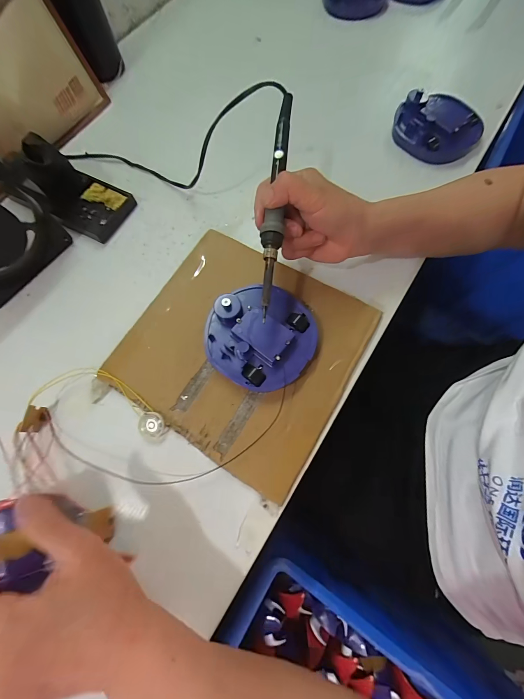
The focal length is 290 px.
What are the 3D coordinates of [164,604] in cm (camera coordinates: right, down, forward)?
(-8.2, 21.5, 24.8)

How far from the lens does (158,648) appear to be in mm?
180

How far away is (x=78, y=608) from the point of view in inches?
7.03

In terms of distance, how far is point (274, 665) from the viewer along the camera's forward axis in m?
0.21

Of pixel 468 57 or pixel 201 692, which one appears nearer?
pixel 201 692

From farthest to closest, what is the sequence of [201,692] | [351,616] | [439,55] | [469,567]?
[439,55]
[351,616]
[469,567]
[201,692]

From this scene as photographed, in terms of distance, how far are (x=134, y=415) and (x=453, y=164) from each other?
1.647 feet

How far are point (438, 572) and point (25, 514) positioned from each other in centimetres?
38.0

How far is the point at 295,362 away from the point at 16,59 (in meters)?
0.48

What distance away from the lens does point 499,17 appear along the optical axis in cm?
50.6

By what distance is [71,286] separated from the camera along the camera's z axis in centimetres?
34.4

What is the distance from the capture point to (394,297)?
32.7 cm

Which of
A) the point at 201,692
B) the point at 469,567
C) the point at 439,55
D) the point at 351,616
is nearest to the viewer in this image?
the point at 201,692

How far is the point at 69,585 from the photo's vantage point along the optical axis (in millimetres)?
185

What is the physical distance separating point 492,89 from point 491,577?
760mm

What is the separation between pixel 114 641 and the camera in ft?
0.57

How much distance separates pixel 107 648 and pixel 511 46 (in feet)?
3.12

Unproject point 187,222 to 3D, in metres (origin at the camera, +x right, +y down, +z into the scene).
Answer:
(-0.093, -0.158, 0.366)

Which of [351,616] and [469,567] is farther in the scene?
[351,616]

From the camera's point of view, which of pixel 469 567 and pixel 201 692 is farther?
pixel 469 567

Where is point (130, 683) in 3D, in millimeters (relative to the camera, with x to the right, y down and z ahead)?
(-78, 199, 175)

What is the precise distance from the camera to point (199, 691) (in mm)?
178

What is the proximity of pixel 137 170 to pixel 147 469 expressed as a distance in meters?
0.38
